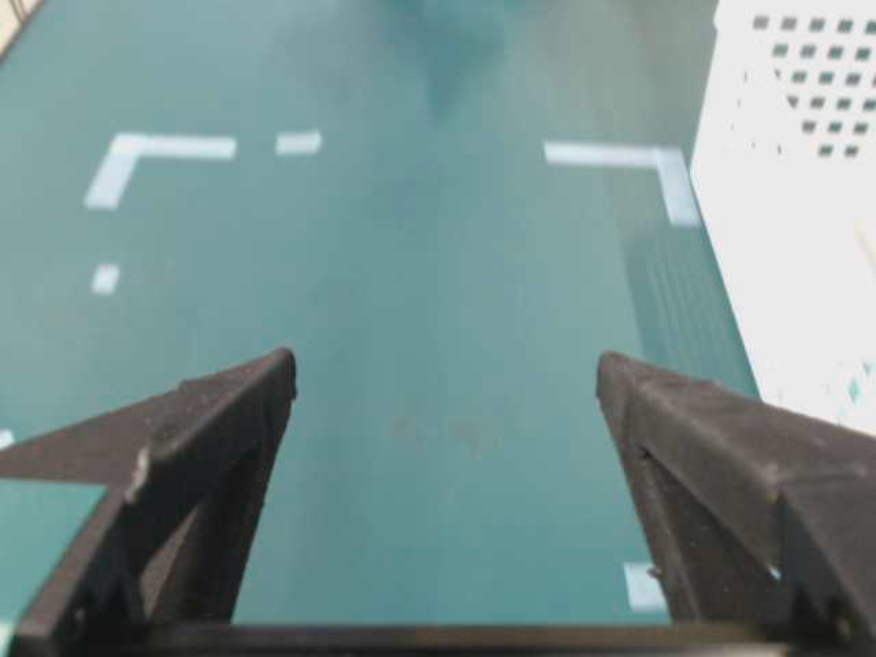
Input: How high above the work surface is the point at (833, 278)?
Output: About 10 cm
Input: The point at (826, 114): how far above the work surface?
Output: About 5 cm
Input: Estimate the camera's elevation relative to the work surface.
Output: About 33 cm
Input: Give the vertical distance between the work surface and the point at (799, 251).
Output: About 9 cm
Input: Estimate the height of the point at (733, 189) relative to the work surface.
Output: About 5 cm
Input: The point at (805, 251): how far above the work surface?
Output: About 9 cm
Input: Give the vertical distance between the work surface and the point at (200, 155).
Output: About 0 cm
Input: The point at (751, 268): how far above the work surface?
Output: About 4 cm
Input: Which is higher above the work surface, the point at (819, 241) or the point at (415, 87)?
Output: The point at (819, 241)
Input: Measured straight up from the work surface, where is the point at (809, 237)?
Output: About 10 cm
